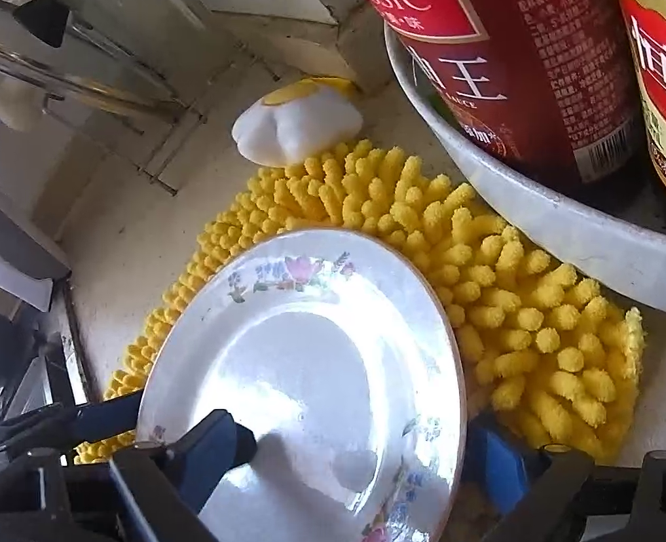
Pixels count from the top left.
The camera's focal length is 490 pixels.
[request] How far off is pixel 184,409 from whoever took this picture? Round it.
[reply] 22 cm.
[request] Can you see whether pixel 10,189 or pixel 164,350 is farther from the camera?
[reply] Pixel 10,189.
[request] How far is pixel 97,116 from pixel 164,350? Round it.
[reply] 37 cm.
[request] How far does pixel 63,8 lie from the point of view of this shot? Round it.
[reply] 29 cm.
